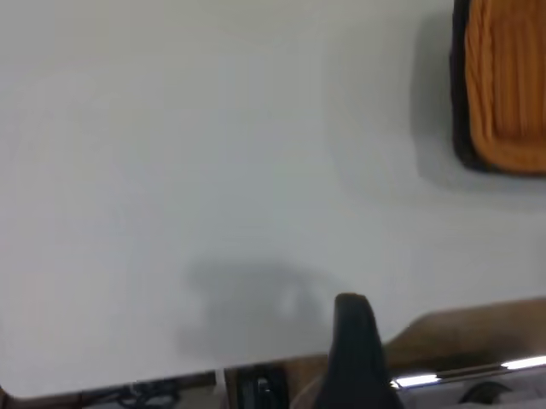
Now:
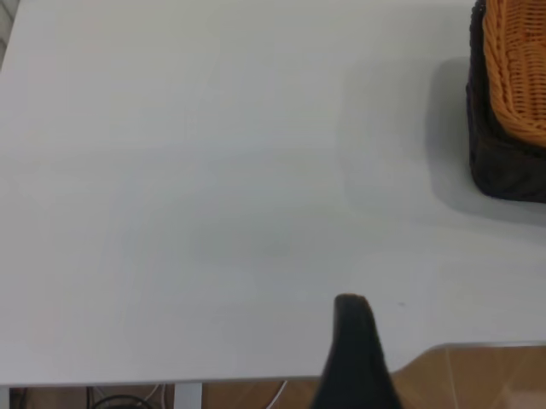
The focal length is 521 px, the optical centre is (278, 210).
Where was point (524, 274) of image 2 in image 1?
[499, 243]
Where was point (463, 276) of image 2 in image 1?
[445, 251]
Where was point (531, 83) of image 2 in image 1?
[514, 59]
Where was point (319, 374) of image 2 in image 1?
[326, 350]
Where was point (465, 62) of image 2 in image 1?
[450, 14]
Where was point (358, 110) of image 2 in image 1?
[343, 88]
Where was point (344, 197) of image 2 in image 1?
[335, 186]
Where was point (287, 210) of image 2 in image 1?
[284, 206]
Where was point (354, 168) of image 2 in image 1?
[343, 154]
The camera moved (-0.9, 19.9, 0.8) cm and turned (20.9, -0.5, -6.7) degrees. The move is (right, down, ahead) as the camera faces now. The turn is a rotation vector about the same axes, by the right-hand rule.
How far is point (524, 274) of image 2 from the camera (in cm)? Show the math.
In image 1: (499, 243)
Lens distortion: small
With the camera's turn undone = (499, 243) rotated by (-20.9, 0.5, 6.7) degrees = (511, 478)
Shift in y = 478 - 274 = 204 px
Pixels from centre = 478 - 210 = 268 px
Depth = (focal length × move down - pixels from centre × move ahead) / shift = (521 × 19.9 - 268 × 0.8) / 204 = (10367.9 - 214.4) / 204 = 10153.5 / 204 = 49.8 cm
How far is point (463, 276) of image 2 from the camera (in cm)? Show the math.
In image 1: (445, 251)
Lens distortion: small
With the camera's turn undone = (445, 251) rotated by (-20.9, 0.5, 6.7) degrees = (450, 480)
Shift in y = 480 - 276 = 204 px
Pixels from centre = 480 - 210 = 270 px
Depth = (focal length × move down - pixels from centre × move ahead) / shift = (521 × 19.9 - 270 × 0.8) / 204 = (10367.9 - 216) / 204 = 10151.9 / 204 = 49.8 cm
